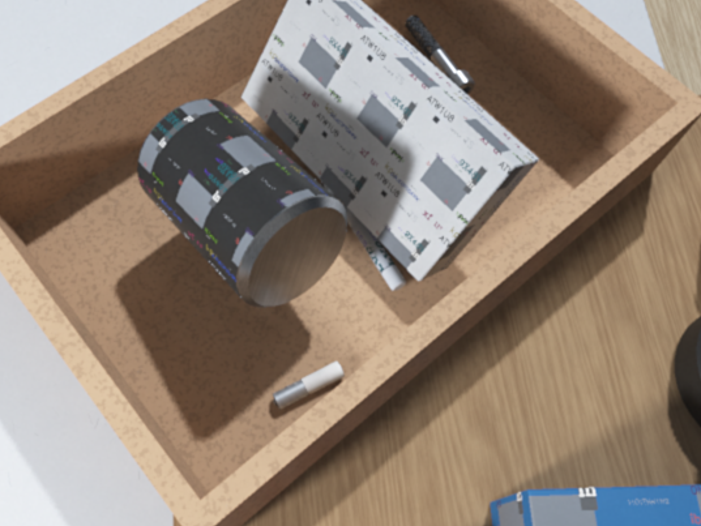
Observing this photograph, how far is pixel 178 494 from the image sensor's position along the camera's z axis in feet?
1.03

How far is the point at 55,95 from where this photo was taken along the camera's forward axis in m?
0.40

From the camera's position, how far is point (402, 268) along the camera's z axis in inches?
17.43

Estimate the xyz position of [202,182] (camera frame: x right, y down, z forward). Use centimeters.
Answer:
(-7.7, -4.2, 35.1)

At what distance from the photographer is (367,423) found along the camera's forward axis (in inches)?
15.89

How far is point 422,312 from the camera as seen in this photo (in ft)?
1.41

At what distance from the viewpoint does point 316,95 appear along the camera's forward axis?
42.5 centimetres

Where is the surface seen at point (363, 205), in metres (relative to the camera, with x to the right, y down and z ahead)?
(0.008, -0.036, 0.423)

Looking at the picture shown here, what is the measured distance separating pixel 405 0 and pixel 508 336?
0.917 feet

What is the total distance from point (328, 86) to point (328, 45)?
0.02m

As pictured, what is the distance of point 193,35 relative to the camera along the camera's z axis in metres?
0.43

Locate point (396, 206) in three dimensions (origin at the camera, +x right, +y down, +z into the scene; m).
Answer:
(0.028, -0.034, 0.409)

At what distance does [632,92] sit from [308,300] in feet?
0.80

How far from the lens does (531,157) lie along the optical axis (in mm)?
386

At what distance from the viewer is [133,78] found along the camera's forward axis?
0.42 m

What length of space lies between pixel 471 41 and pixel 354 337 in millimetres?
254
